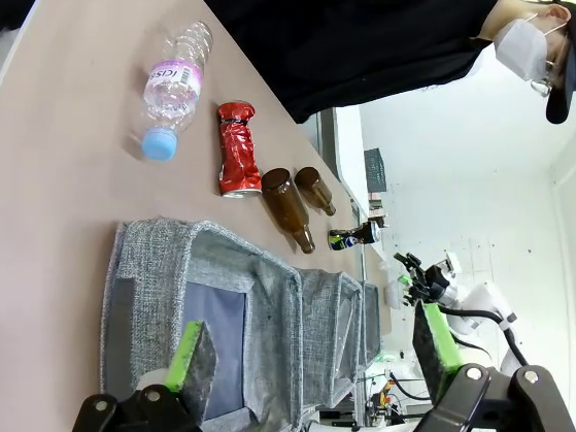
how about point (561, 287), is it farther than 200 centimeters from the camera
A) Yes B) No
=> A) Yes
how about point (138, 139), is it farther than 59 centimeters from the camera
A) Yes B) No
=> B) No
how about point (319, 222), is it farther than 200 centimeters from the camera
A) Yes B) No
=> B) No
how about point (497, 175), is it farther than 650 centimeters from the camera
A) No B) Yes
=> A) No
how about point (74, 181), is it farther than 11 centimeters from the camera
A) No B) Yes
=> B) Yes
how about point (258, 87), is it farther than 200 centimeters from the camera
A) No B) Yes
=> A) No
